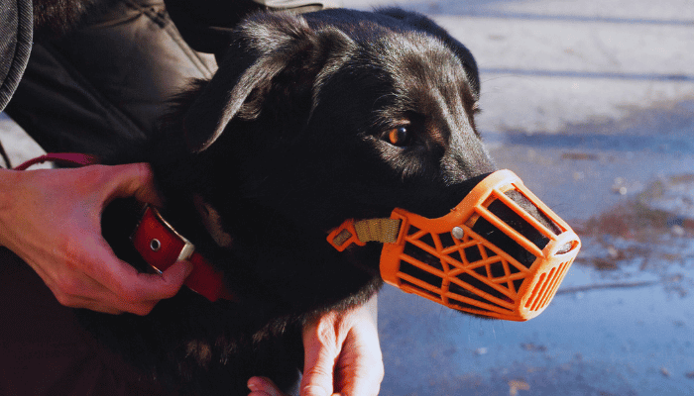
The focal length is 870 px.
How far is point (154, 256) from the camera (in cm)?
56.9
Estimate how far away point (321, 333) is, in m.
0.62
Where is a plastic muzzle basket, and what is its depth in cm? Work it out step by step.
Location: (482, 259)
Edge pixels: (381, 259), (579, 247)
Size in pixels = sqrt((579 - 381)**2 + (259 - 247)**2) = 198 px
Physical size ~ 12.0 cm
Depth = focal length * physical size / size in pixels = 870 * 12.0 / 198 = 52.7 cm
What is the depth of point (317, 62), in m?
0.58
